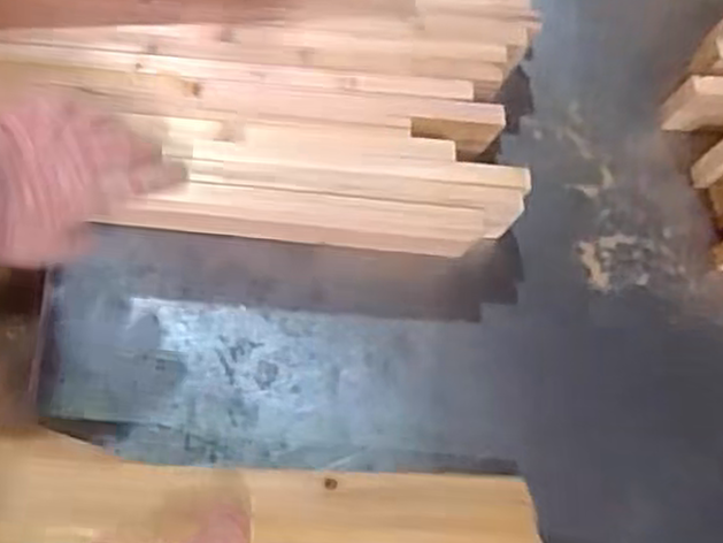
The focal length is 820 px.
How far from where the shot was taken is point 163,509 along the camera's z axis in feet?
1.705

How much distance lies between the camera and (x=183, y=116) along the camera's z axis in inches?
24.89

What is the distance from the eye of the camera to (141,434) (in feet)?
1.974

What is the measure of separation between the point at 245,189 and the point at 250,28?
0.146 meters

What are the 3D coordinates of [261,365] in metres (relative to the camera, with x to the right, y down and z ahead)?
(-0.080, 0.072, 0.641)

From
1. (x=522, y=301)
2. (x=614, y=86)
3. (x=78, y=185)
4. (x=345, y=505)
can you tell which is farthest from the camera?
(x=614, y=86)

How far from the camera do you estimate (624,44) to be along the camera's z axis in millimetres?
830

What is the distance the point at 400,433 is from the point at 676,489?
0.204 metres

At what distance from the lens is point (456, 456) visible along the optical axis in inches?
25.59

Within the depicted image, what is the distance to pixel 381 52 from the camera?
68.5 cm

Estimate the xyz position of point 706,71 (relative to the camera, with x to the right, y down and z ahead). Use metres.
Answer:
(0.281, -0.171, 0.759)

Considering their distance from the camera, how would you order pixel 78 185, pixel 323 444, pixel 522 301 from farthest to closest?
pixel 522 301
pixel 323 444
pixel 78 185

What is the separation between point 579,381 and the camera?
0.692 meters

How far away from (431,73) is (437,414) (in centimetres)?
27.3

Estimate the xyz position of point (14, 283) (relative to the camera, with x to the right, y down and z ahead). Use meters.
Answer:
(-0.593, 0.024, 1.325)

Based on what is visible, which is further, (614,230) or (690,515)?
(614,230)

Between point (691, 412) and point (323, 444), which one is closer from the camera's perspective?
point (323, 444)

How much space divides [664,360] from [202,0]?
472 millimetres

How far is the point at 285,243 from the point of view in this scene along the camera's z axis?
27.18 inches

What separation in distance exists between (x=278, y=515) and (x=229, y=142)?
0.277 meters

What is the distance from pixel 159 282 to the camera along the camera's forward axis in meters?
0.647

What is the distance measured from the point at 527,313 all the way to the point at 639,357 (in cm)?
9.4

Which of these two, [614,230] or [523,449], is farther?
[614,230]
